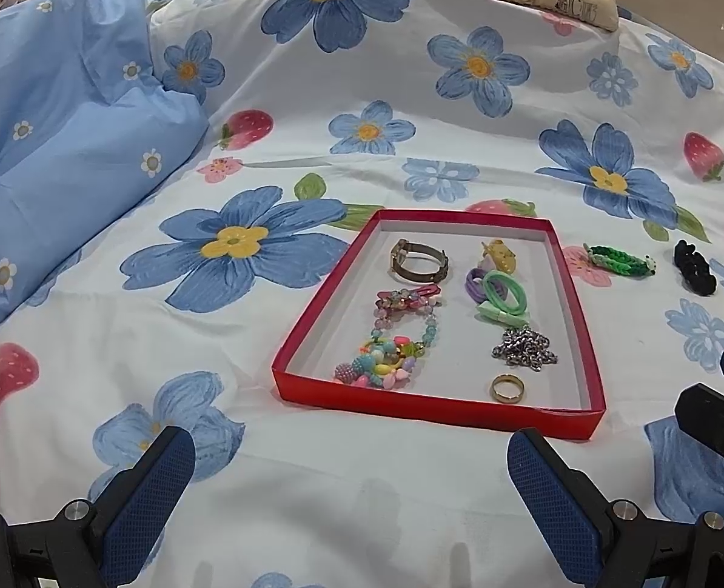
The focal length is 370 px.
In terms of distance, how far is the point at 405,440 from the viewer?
17.4 centimetres

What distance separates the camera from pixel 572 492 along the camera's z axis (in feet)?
0.23

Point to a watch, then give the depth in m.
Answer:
(418, 260), 0.391 m

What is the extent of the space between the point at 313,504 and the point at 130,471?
9.6 centimetres

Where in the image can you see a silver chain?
[524,345]

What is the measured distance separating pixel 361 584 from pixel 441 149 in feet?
1.93

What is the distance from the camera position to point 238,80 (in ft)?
2.03

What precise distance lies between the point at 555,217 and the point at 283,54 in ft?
1.75

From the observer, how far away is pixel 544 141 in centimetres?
56.5

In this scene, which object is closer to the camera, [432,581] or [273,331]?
[432,581]

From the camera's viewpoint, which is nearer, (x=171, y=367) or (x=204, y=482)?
(x=204, y=482)

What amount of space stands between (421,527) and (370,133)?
1.936 ft

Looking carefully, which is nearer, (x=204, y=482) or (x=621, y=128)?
(x=204, y=482)

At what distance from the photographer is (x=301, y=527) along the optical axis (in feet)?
0.46

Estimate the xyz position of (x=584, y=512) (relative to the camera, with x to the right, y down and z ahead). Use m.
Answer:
(0.050, 0.047, 0.062)

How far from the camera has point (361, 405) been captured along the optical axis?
0.22 metres

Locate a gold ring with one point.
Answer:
[506, 388]

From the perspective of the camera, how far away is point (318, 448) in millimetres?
167

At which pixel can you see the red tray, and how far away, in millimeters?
(442, 406), 199 millimeters

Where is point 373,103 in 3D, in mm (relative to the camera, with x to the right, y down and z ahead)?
(22, -335, 598)

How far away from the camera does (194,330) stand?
0.29 meters

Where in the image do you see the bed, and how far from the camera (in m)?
(307,500), 0.147 m
